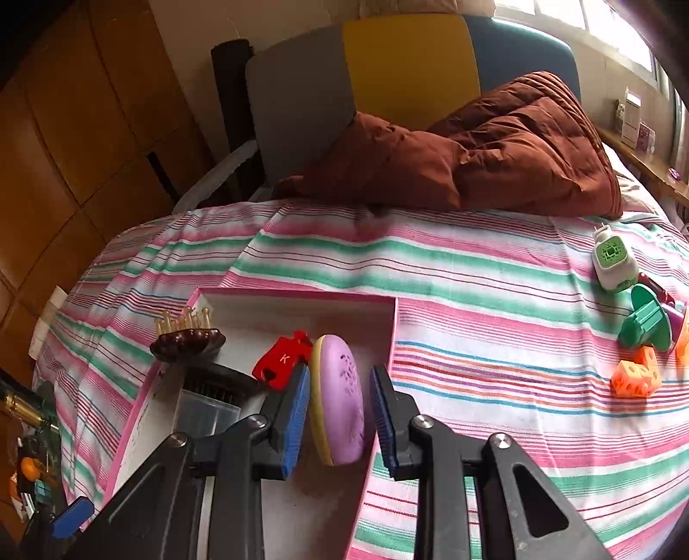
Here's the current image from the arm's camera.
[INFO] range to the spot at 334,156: 0.26 m
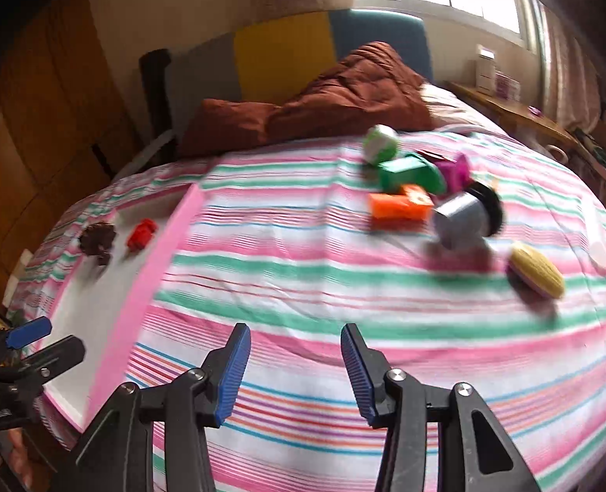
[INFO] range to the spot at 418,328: 0.15 m
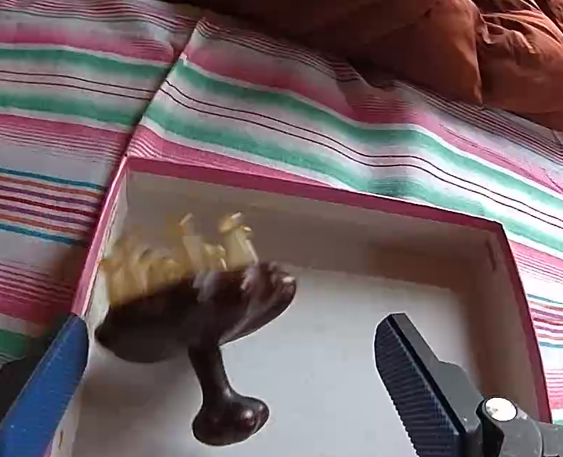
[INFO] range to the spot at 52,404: 0.08 m
